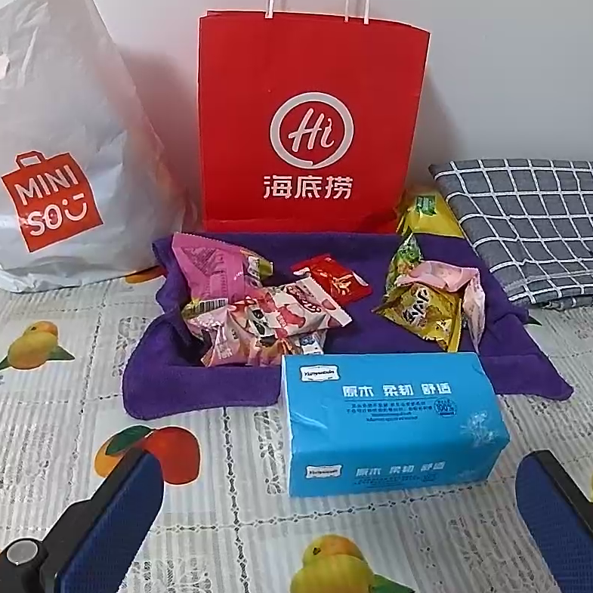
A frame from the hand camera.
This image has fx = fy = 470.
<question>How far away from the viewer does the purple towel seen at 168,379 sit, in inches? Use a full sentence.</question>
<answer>The z-distance from the camera to the purple towel seen at 168,379 is 13.3 inches.</answer>
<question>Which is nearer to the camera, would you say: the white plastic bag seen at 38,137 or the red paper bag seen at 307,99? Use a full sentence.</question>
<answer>In the depth comparison of the white plastic bag seen at 38,137 and the red paper bag seen at 307,99, the closer one is the white plastic bag.</answer>
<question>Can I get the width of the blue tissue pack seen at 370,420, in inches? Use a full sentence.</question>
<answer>The real width of the blue tissue pack seen at 370,420 is roughly 3.8 inches.</answer>
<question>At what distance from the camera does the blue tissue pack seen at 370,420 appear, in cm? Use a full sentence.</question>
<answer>The camera is separated from the blue tissue pack seen at 370,420 by 29.9 centimetres.</answer>
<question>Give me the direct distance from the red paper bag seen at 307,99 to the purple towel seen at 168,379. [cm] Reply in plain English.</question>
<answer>Straight-line distance, the red paper bag seen at 307,99 to the purple towel seen at 168,379: 29.0 centimetres.</answer>
